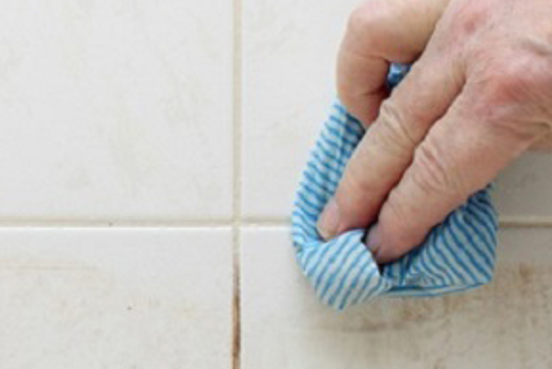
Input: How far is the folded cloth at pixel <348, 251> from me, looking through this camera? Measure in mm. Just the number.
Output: 643
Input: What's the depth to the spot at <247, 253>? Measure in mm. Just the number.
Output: 675
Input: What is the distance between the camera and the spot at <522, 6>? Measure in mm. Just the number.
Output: 600
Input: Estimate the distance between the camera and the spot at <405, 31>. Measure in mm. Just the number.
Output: 626
